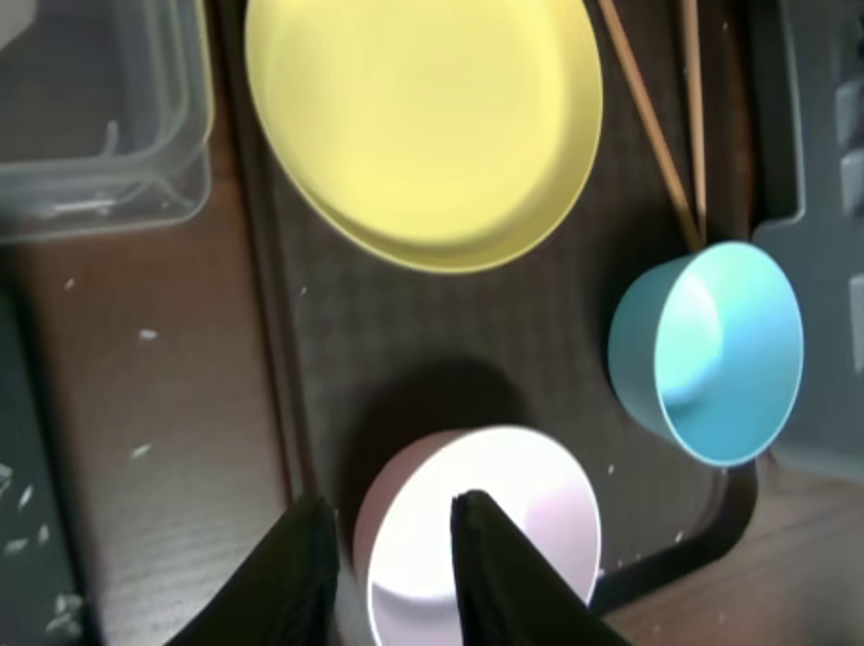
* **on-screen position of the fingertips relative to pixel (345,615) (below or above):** above
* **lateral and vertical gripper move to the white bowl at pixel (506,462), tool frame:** 57 mm to the right and 126 mm down
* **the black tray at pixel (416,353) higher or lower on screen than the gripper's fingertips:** higher
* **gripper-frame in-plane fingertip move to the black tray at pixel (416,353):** 15 mm to the right and 82 mm down
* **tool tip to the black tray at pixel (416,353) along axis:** 190 mm
